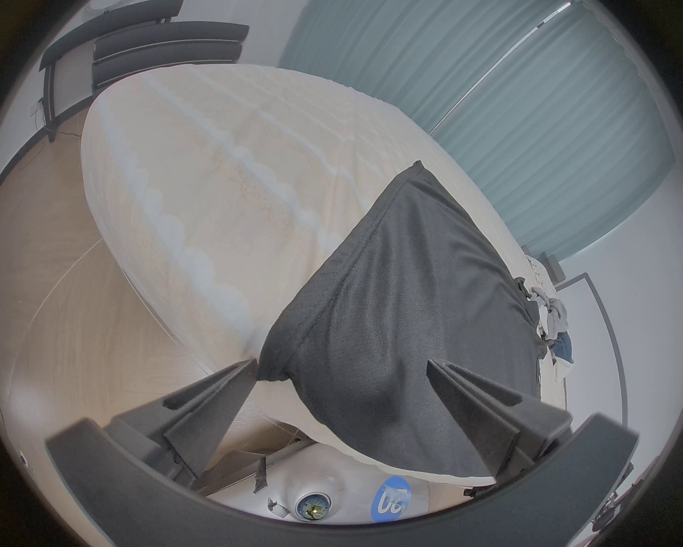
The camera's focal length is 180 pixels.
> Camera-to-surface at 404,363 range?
10.9cm
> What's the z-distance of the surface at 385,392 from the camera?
9.5cm
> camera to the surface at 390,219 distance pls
17.2cm
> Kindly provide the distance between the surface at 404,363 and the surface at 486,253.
33.7cm
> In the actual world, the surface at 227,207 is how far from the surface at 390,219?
13.8cm
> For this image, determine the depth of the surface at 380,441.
8.4cm
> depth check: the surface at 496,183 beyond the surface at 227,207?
yes
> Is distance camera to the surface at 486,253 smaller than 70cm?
yes
